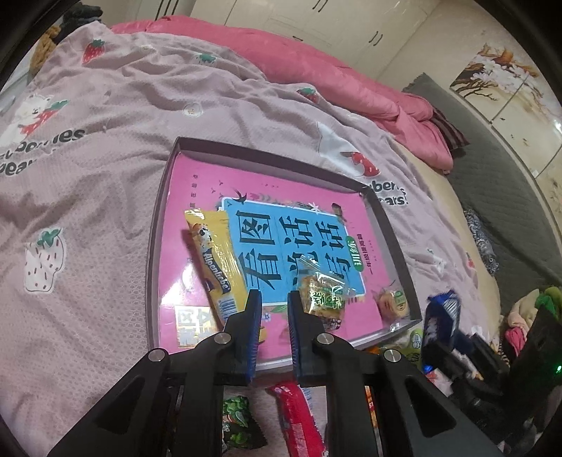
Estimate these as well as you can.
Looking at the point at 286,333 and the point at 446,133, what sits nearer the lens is the point at 286,333.
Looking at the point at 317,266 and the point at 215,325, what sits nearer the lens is the point at 215,325.
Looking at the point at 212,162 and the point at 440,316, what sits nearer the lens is the point at 440,316.
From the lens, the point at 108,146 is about 17 cm away.
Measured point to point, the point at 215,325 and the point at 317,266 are 12 cm apart.
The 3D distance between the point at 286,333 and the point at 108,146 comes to 27 cm.
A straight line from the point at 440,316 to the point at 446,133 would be 167 cm long.
